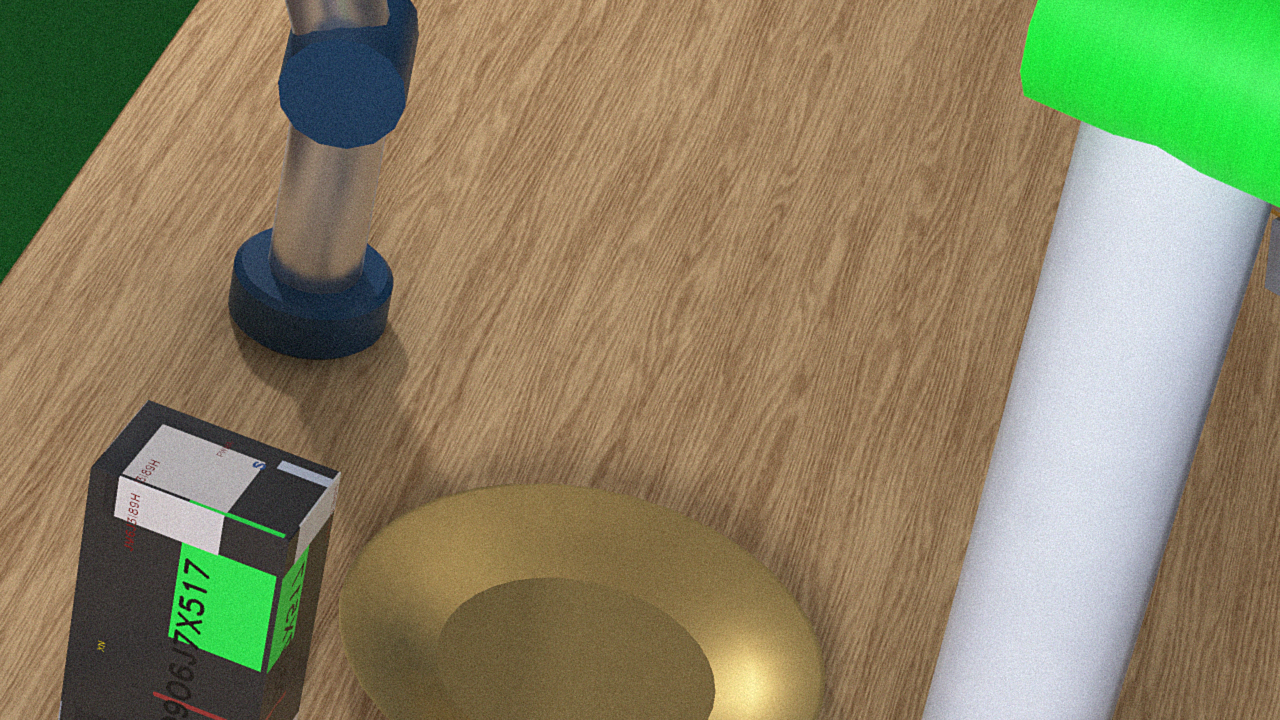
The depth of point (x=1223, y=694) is 2.11 metres.
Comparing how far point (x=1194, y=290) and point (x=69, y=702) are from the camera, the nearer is point (x=1194, y=290).
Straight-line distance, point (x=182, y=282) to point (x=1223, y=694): 0.63 metres.
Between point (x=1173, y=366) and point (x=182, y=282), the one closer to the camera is point (x=1173, y=366).
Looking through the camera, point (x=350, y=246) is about 2.18 metres away.
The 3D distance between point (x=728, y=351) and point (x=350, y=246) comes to 0.24 metres.
